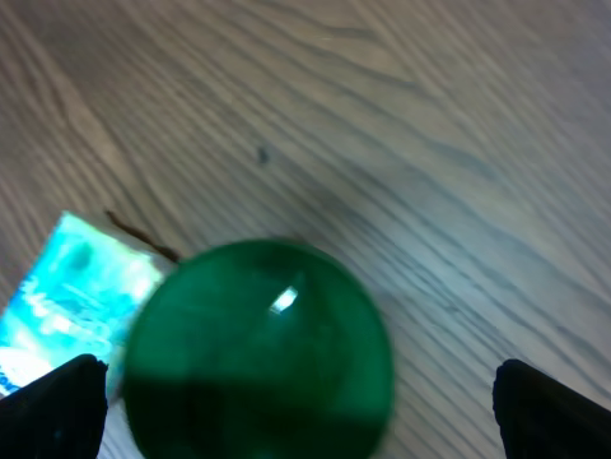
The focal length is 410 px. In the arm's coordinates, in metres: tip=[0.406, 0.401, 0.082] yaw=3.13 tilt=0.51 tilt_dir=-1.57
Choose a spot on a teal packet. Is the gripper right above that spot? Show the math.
Teal packet: at (93, 278)
Going straight down, the gripper lands at: (308, 377)
Gap right in the image ≈ -0.083 m
Gap up in the image ≈ 0.020 m
Image right, in the arm's axes = (cos(yaw), sin(yaw)) = (cos(3.13), sin(3.13)) = (-1.000, 0.012)
Image up, in the arm's axes = (-sin(yaw), cos(yaw)) = (-0.012, -1.000)
Move = gap right × image right + gap up × image up = -0.083 × (-1.000, 0.012) + 0.020 × (-0.012, -1.000) = (0.083, -0.021) m
Goal = tip + move = (0.406, 0.401) + (0.083, -0.021) = (0.489, 0.380) m
Length of the move = √(0.083² + (-0.021)²) = 0.086 m
Lined up (within 0.02 m)? 0.086 ≥ 0.02, so no
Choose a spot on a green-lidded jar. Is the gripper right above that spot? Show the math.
Green-lidded jar: at (257, 378)
Going straight down, the gripper lands at: (308, 377)
Gap right in the image ≈ -0.012 m
Gap up in the image ≈ 0.000 m
Image right, in the arm's axes = (cos(yaw), sin(yaw)) = (cos(3.13), sin(3.13)) = (-1.000, 0.012)
Image up, in the arm's axes = (-sin(yaw), cos(yaw)) = (-0.012, -1.000)
Move = gap right × image right + gap up × image up = -0.012 × (-1.000, 0.012) + 0.000 × (-0.012, -1.000) = (0.012, 0.000) m
Goal = tip + move = (0.406, 0.401) + (0.012, 0.000) = (0.418, 0.401) m
Length of the move = √(0.012² + 0.000²) = 0.012 m
Lined up (within 0.02 m)? 0.012 < 0.02, so yes
